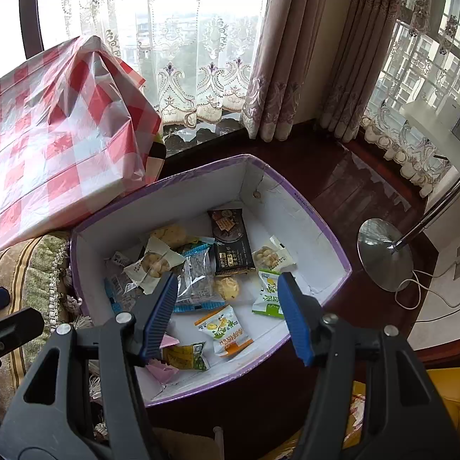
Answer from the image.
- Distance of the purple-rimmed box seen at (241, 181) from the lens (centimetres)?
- 39.4 cm
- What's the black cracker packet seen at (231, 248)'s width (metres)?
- 0.057 m
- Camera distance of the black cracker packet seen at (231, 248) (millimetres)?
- 360 mm
